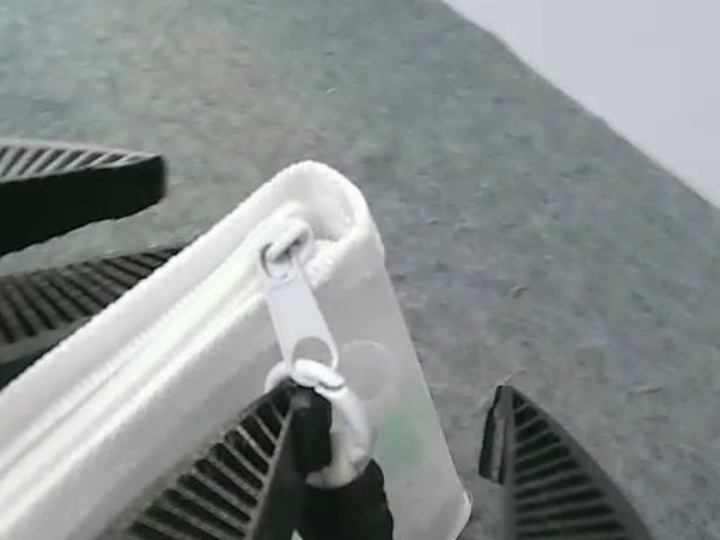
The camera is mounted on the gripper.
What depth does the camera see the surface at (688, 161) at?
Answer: 15.7 in, roughly.
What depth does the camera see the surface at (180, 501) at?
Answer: 3.6 in, roughly.
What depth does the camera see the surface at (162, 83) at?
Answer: 14.0 in, roughly.
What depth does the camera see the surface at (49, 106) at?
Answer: 13.4 in, roughly.
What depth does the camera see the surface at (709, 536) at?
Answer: 11.4 in, roughly.
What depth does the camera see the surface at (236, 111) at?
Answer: 13.9 in, roughly.
